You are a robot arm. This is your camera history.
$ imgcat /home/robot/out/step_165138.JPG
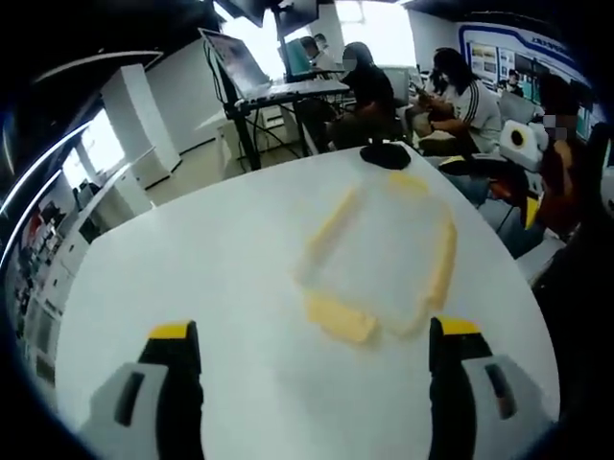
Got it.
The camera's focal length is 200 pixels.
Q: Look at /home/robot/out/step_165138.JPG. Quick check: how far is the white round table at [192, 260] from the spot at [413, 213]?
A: about 0.333 m
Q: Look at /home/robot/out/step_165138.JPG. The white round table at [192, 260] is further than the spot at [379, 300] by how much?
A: about 0.092 m
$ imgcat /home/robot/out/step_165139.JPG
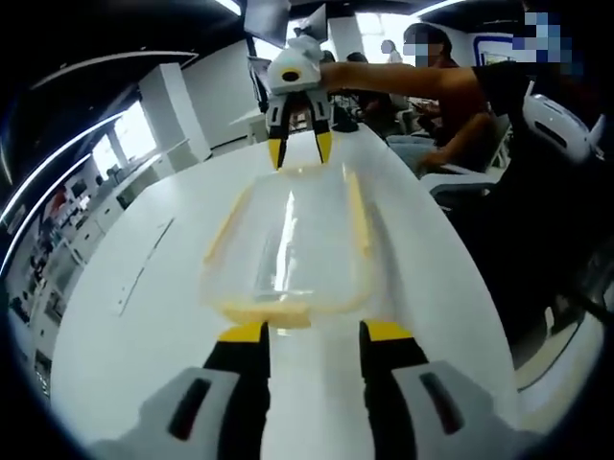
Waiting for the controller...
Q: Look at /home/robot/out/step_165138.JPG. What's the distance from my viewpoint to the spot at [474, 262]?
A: about 0.179 m
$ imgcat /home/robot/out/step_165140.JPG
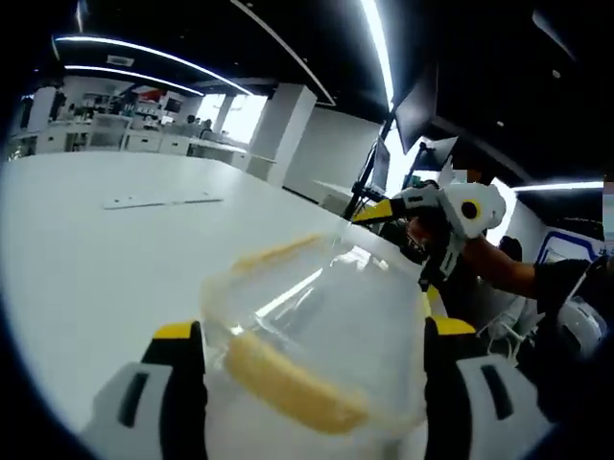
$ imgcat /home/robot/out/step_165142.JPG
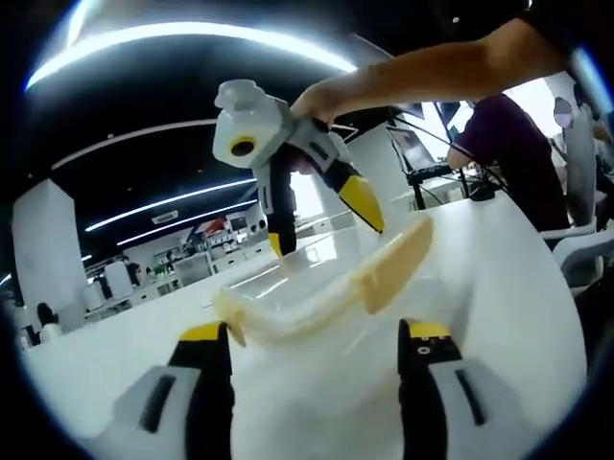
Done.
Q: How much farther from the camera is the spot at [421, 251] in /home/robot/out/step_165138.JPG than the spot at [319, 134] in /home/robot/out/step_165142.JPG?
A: 0.036 m
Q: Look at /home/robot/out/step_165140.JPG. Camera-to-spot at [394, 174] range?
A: about 4.258 m
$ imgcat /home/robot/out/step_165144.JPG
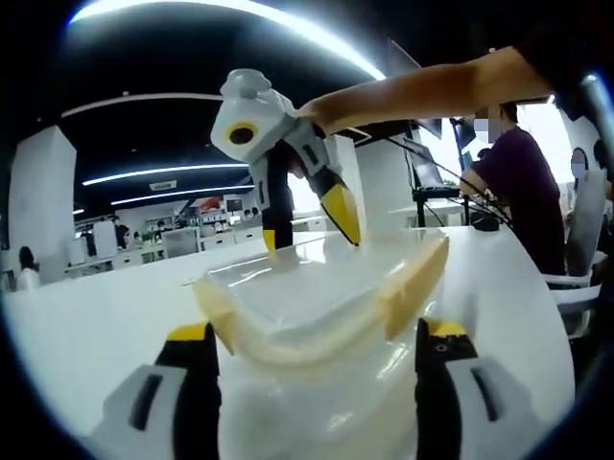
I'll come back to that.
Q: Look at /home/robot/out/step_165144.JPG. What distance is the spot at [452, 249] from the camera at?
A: about 0.345 m
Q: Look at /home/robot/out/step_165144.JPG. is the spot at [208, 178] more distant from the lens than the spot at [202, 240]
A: yes
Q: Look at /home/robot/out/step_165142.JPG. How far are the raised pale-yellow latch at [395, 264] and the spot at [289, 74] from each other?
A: about 2.986 m
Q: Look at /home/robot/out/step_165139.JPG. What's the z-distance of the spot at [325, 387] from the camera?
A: about 0.134 m
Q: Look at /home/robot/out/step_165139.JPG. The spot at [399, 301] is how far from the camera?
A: about 0.180 m
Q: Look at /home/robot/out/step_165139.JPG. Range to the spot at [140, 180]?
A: about 2.134 m
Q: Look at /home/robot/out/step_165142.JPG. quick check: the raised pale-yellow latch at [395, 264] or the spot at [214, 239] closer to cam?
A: the raised pale-yellow latch at [395, 264]
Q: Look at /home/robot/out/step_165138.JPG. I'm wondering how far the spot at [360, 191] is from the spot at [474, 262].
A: about 0.200 m
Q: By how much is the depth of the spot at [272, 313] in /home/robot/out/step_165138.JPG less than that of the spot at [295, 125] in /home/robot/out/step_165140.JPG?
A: 4.034 m
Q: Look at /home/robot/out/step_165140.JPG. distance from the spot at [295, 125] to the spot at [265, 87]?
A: about 1.640 m
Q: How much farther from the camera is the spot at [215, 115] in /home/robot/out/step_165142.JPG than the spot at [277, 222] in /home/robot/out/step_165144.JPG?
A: 2.144 m
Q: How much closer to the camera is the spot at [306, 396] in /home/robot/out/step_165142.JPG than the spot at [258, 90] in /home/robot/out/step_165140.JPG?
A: 4.401 m
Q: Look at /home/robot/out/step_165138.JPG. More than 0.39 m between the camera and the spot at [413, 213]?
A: no
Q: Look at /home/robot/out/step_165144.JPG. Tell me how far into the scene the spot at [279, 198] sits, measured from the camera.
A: about 0.212 m
